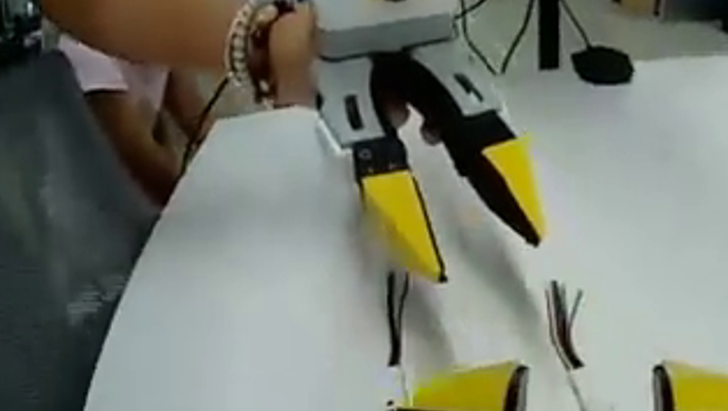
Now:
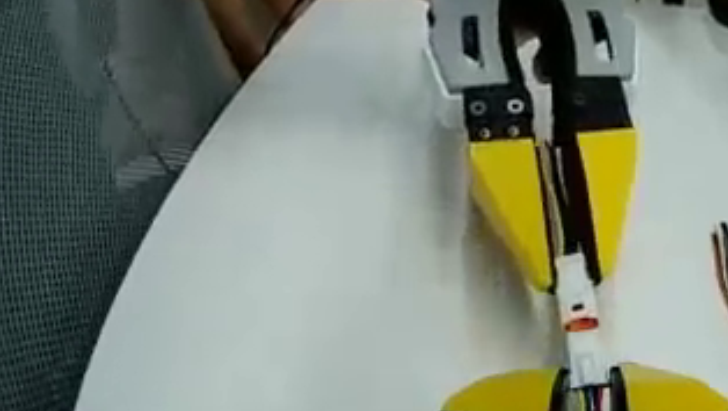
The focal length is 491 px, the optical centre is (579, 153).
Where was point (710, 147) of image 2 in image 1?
[555, 208]
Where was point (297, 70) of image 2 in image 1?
[201, 196]
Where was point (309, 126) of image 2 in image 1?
[213, 247]
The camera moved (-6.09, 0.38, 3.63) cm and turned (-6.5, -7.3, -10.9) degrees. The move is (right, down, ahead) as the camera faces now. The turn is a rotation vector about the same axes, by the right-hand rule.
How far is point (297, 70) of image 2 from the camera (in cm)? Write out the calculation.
In image 1: (201, 196)
Lens distortion: too large to triangulate
Estimated depth ≈ 32.7 cm
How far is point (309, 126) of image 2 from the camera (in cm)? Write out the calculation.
In image 1: (213, 247)
Lens distortion: too large to triangulate
Estimated depth ≈ 26.8 cm
